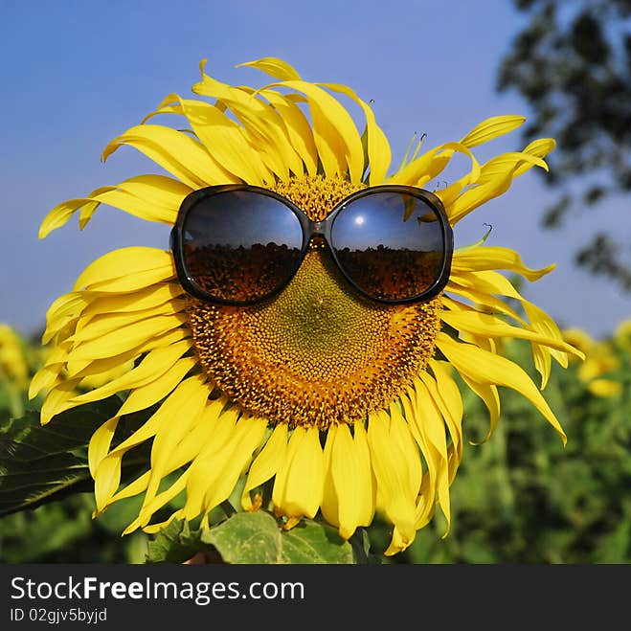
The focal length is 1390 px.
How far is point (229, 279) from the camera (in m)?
0.707
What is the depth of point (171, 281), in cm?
71.6
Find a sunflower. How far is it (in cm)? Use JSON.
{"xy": [298, 346], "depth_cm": 72.2}
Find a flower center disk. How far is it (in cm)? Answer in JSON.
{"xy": [314, 338], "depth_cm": 72.2}
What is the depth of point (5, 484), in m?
0.718
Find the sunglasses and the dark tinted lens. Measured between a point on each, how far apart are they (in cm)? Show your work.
Sunglasses: at (282, 234), depth ~ 69.8 cm
Dark tinted lens: at (240, 244), depth ~ 70.3 cm
Difference in the image plane ~ 2.2 cm
Depth difference = 70.3 - 69.8 = 0.5 cm
Straight-line distance = sqrt(difference in the image plane**2 + depth difference**2) = sqrt(2.2**2 + 0.5**2) = 2.3 cm
